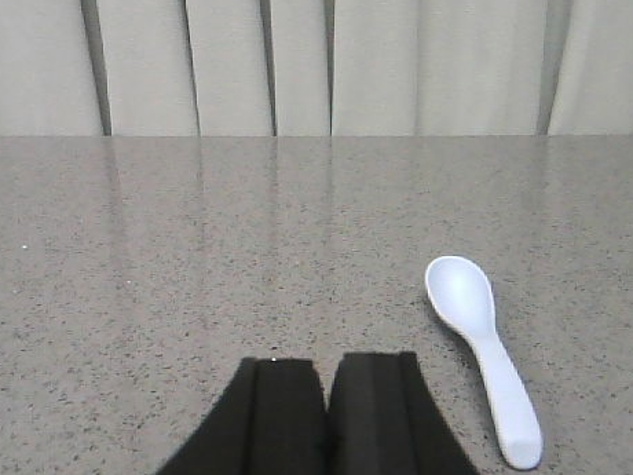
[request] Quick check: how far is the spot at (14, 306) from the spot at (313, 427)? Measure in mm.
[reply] about 354 mm
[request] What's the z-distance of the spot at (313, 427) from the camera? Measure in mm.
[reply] about 90 mm
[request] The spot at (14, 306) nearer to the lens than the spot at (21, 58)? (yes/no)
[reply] yes
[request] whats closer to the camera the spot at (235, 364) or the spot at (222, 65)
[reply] the spot at (235, 364)
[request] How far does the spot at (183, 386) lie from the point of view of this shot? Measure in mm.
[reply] about 325 mm
